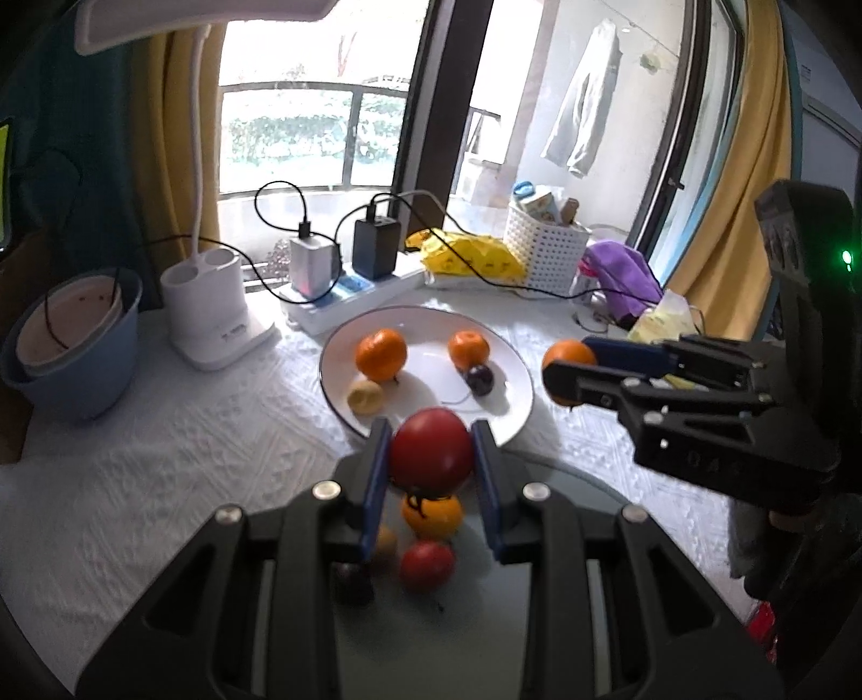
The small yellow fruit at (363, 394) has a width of 3 cm.
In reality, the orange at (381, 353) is 4 cm wide.
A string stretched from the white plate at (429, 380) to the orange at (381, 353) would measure 6 cm.
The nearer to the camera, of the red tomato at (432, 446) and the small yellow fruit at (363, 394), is the red tomato.
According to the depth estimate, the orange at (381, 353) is 25 cm from the camera.
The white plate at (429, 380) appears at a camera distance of 29 cm.
